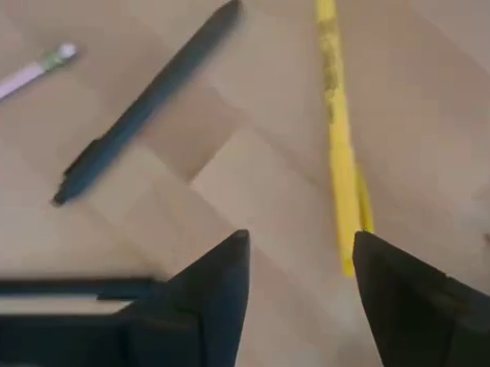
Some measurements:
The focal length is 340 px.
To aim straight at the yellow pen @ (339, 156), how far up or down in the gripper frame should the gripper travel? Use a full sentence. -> To line the gripper up with the yellow pen @ (339, 156) in its own frame, it must move 1.4 cm up.
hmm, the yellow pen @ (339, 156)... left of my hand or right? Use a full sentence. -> Relative to my fingers, the yellow pen @ (339, 156) is on my right.
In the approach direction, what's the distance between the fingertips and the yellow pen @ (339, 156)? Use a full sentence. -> Along the tool axis, the yellow pen @ (339, 156) sits beyond the tool tip by 5.8 cm.
